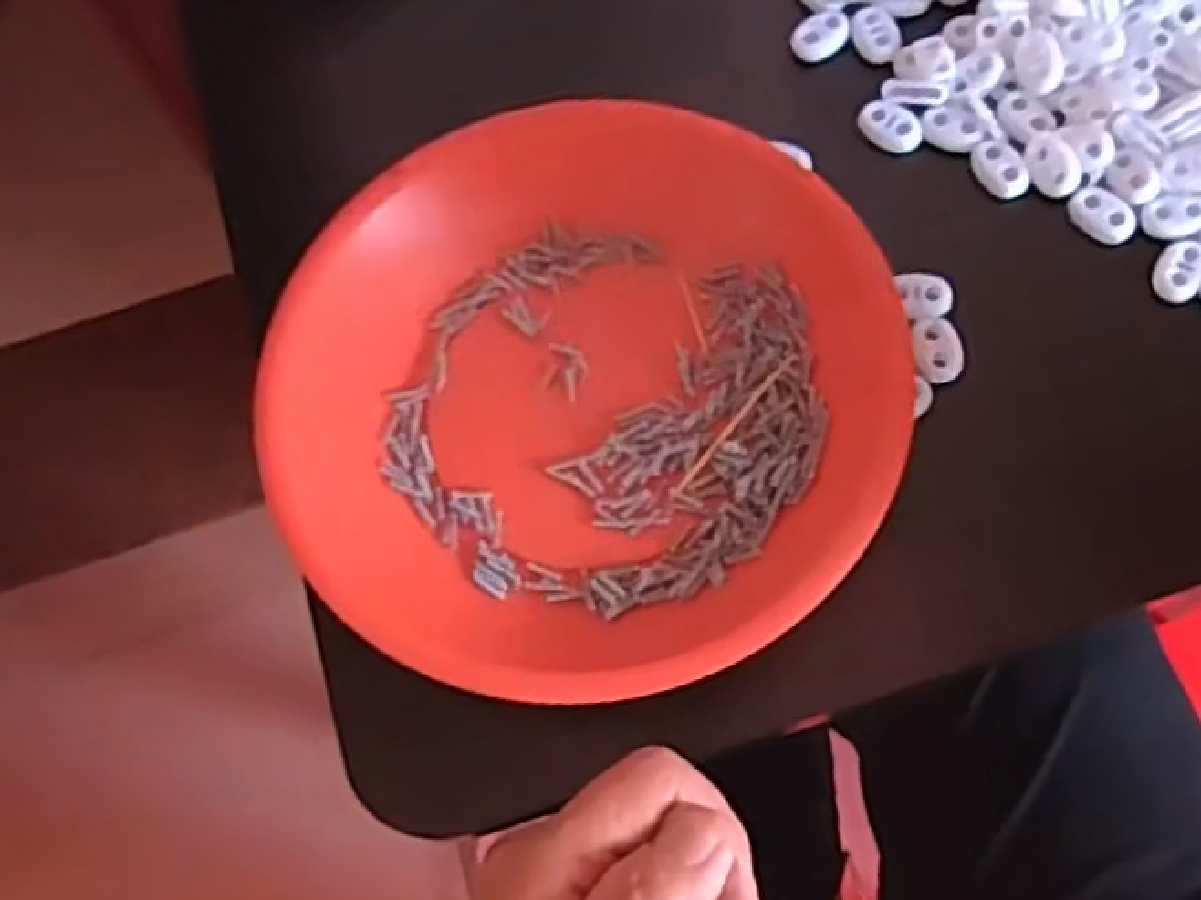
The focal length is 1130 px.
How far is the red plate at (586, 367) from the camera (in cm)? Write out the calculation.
Edge pixels: (254, 401), (918, 401)
Physical size ≈ 20.8 cm
Size in pixels = 918 - 254 = 664 px
Depth = focal length · physical size / size in pixels = 1130 · 20.8 / 664 = 35.4 cm
